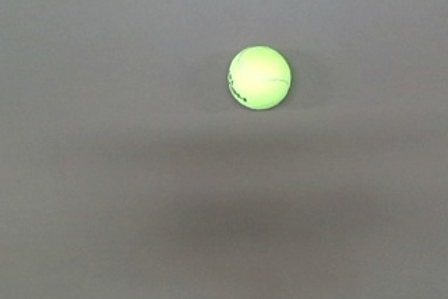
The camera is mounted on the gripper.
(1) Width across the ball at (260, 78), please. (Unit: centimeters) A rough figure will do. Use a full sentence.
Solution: For the ball at (260, 78), the width is 7 centimetres.
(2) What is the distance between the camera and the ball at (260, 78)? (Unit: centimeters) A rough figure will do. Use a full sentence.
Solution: From where the picture was taken, the ball at (260, 78) is about 54 centimetres away.
